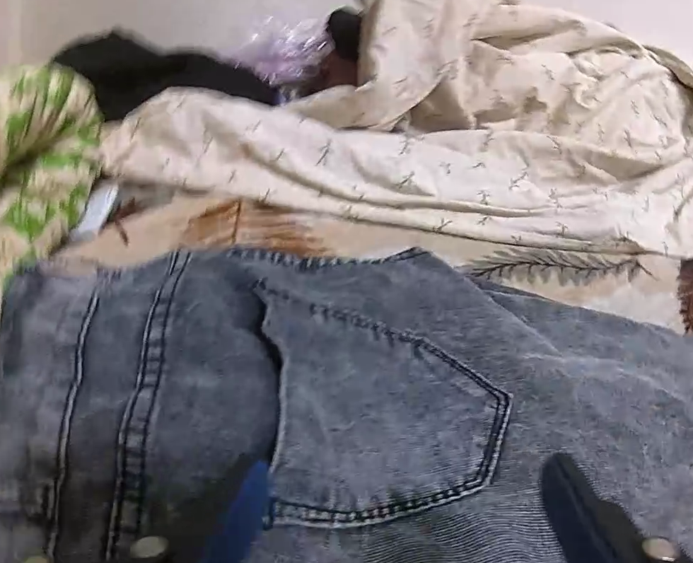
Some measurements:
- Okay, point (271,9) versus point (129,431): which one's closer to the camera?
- point (129,431)
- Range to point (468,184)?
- 15.9 in
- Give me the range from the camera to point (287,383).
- 6.4 in
